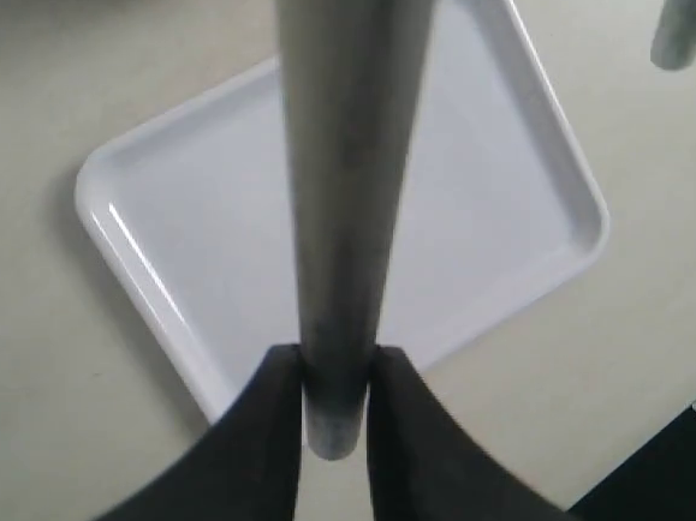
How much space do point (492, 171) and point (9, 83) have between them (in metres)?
0.261

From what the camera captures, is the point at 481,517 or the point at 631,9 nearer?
the point at 481,517

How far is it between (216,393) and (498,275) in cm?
17.5

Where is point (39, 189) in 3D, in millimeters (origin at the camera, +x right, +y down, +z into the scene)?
(-156, -36, 297)

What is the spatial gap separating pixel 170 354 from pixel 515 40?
25.8 cm

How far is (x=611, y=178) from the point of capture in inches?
14.39

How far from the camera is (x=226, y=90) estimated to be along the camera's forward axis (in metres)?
0.307

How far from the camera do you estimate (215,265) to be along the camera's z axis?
0.320 metres

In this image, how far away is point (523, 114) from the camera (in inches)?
13.64

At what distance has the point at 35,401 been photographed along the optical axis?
30.9 centimetres

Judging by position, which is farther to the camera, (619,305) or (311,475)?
(619,305)

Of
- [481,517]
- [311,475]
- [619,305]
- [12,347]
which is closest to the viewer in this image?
[481,517]

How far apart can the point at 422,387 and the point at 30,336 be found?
27.0 cm

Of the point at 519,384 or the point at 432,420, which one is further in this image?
the point at 519,384

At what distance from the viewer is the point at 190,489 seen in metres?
0.070

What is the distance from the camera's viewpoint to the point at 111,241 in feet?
0.991

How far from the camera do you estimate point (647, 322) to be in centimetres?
38.4

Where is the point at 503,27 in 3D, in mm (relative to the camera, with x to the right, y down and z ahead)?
(88, -133, 335)

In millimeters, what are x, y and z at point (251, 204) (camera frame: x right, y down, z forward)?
(-53, -31, 320)

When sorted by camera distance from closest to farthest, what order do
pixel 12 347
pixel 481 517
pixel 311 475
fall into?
pixel 481 517
pixel 12 347
pixel 311 475

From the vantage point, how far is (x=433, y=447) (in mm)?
82

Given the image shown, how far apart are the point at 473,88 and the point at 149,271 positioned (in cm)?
20.8

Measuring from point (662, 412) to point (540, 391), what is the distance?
0.089 meters
